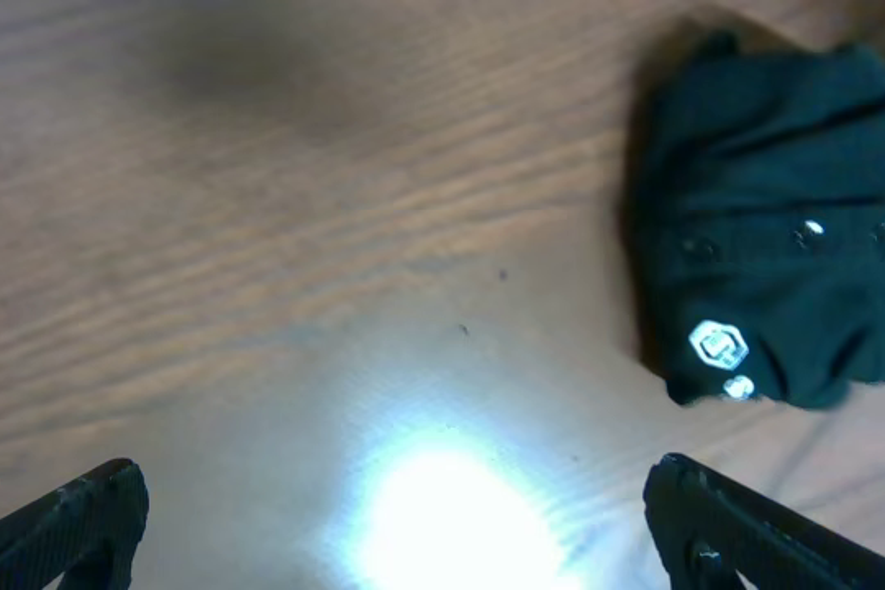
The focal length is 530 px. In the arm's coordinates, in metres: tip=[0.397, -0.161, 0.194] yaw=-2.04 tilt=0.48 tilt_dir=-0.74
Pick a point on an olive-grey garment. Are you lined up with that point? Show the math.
Olive-grey garment: at (774, 204)
Going straight down, the gripper lands at: (343, 358)
Gap right in the image ≈ 0.209 m
Gap up in the image ≈ 0.083 m
Image right, in the arm's axes = (cos(yaw), sin(yaw)) = (cos(-2.04), sin(-2.04)) = (-0.452, -0.892)
Image up, in the arm's axes = (-sin(yaw), cos(yaw)) = (0.892, -0.452)
Move = gap right * image right + gap up * image up = 0.209 * (-0.452, -0.892) + 0.083 * (0.892, -0.452) = (-0.020, -0.224) m
Goal = tip + move = (0.397, -0.161) + (-0.020, -0.224) = (0.377, -0.385) m
Distance to move = sqrt((-0.020)^2 + (-0.224)^2) = 0.225 m
Lined up (within 0.02 m)? 0.225 >= 0.02, so no
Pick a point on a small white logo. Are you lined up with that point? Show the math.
Small white logo: at (715, 338)
Going straight down, the gripper lands at: (343, 358)
Gap right in the image ≈ 0.185 m
Gap up in the image ≈ 0.015 m
Image right, in the arm's axes = (cos(yaw), sin(yaw)) = (cos(-2.04), sin(-2.04)) = (-0.452, -0.892)
Image up, in the arm's axes = (-sin(yaw), cos(yaw)) = (0.892, -0.452)
Move = gap right * image right + gap up * image up = 0.185 * (-0.452, -0.892) + 0.015 * (0.892, -0.452) = (-0.070, -0.172) m
Goal = tip + move = (0.397, -0.161) + (-0.070, -0.172) = (0.327, -0.333) m
Distance to move = sqrt((-0.070)^2 + (-0.172)^2) = 0.186 m
Lined up (within 0.02 m)? 0.186 >= 0.02, so no
